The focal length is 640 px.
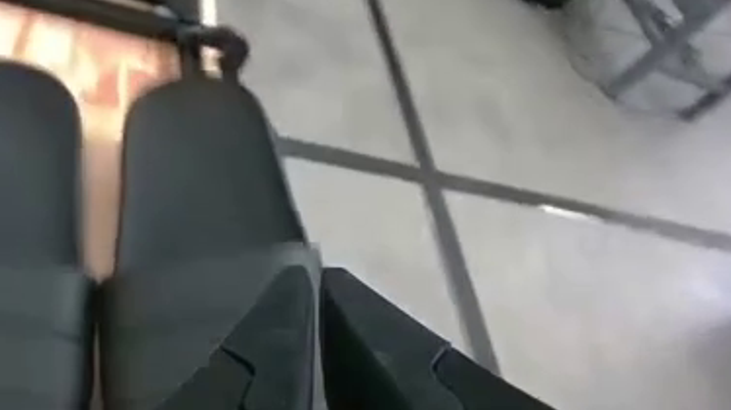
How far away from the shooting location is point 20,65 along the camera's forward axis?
295 millimetres

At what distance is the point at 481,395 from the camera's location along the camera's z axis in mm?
66

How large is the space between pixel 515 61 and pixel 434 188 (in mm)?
1087

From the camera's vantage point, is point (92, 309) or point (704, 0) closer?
point (92, 309)

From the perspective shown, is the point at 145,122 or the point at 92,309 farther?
the point at 145,122

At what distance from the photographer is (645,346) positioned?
2.268m

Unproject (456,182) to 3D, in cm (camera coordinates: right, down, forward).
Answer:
(30.0, -7.9, 225.2)

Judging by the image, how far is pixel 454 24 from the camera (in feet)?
9.513

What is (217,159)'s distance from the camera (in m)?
0.297

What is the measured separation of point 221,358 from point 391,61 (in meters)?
2.478

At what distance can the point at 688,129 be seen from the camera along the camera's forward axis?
3.434m

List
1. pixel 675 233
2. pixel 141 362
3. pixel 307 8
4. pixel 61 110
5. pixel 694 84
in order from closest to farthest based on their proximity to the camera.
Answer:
1. pixel 141 362
2. pixel 61 110
3. pixel 307 8
4. pixel 675 233
5. pixel 694 84

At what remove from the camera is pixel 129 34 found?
0.600 meters

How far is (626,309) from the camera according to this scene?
2.332 m

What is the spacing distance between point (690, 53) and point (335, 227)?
2.313 metres

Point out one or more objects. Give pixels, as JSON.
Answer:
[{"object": "black slides", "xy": [38, 245]}]

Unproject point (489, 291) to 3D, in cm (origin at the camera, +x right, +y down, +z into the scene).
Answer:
(36.9, 26.5, 203.6)

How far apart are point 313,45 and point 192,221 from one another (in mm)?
2114
